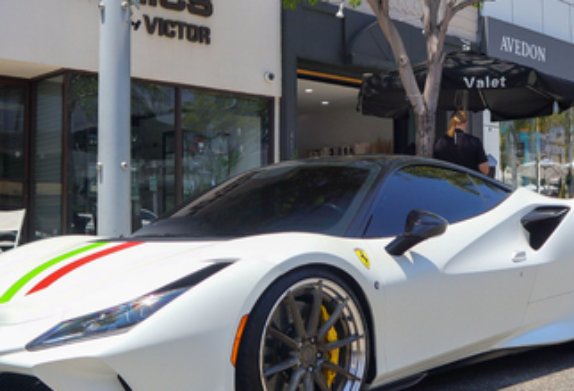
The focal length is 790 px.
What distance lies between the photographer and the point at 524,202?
480cm

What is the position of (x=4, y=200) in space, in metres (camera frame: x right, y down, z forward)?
(-3.51, 0.07, 9.73)

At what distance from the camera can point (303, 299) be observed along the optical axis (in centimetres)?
338

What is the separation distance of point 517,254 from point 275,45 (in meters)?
7.93

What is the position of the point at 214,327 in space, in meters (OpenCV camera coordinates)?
(-0.27, 0.49, 2.95)

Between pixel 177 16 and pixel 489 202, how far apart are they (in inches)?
270

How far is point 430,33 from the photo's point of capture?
918 centimetres

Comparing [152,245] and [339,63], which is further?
[339,63]

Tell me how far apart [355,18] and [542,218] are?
28.5 ft

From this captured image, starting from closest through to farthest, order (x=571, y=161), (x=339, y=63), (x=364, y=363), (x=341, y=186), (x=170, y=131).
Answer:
(x=364, y=363)
(x=341, y=186)
(x=170, y=131)
(x=339, y=63)
(x=571, y=161)

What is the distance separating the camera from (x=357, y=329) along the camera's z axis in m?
3.46

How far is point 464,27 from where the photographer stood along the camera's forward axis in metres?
15.3

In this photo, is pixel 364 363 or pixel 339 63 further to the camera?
pixel 339 63

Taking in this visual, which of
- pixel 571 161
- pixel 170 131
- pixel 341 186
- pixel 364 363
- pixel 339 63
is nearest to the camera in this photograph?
pixel 364 363

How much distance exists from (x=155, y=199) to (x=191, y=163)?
75 cm

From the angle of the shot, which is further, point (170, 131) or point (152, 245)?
point (170, 131)

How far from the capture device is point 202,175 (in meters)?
11.1

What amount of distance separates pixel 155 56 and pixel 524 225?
21.8ft

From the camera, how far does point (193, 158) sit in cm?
1093

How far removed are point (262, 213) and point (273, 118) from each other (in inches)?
309

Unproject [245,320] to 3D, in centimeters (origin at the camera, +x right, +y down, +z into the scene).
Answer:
(-16, 48, 305)

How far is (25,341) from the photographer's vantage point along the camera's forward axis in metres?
2.82

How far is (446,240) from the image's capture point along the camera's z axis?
4.06 m
